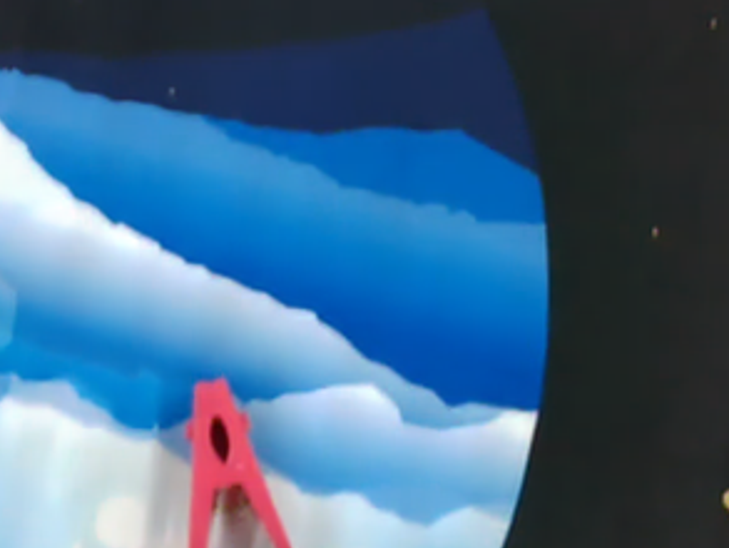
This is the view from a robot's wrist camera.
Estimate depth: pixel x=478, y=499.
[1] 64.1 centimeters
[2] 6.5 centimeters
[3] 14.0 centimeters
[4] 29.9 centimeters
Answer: 4
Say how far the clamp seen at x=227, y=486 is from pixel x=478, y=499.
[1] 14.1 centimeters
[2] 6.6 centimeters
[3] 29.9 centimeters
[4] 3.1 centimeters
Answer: 2
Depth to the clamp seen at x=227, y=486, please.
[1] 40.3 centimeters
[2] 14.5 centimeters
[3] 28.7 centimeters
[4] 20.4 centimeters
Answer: 3
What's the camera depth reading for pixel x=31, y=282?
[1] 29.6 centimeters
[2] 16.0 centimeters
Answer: 1
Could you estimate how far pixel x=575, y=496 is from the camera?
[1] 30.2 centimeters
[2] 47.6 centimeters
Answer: 1
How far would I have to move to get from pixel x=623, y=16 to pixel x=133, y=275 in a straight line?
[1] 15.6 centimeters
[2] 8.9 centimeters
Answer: 1
